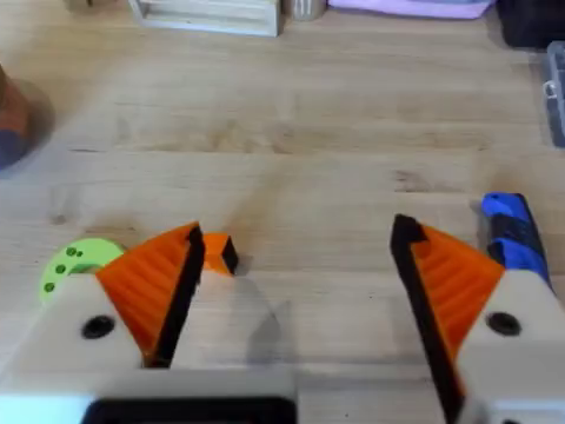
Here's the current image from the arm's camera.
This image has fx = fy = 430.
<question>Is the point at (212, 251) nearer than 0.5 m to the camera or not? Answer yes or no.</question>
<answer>yes</answer>
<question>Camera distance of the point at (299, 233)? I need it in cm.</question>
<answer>Around 46.4 cm.</answer>
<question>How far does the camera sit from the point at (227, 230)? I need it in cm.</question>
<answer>It's roughly 46.4 cm from the lens.</answer>
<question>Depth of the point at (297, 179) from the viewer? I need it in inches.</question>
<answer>Roughly 19.2 in from the viewpoint.</answer>
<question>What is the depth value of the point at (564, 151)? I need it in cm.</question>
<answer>Roughly 50.3 cm from the viewpoint.</answer>
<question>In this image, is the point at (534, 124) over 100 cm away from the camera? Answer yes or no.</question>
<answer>no</answer>
